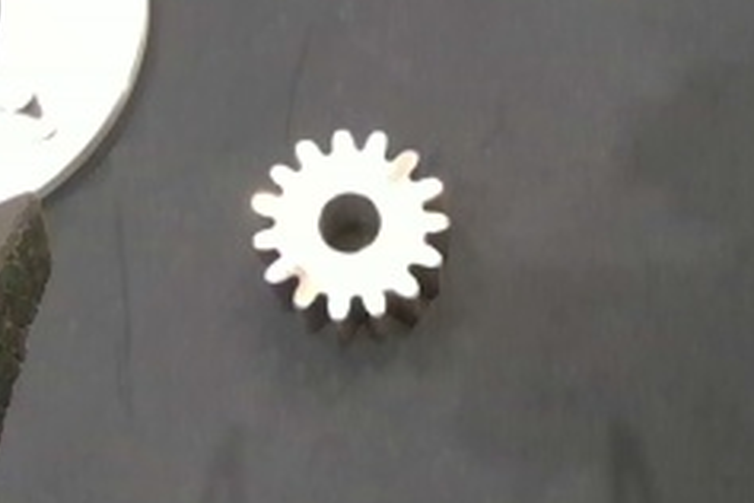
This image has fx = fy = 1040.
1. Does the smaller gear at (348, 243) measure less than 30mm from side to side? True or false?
False
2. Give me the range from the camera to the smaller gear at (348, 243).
278mm
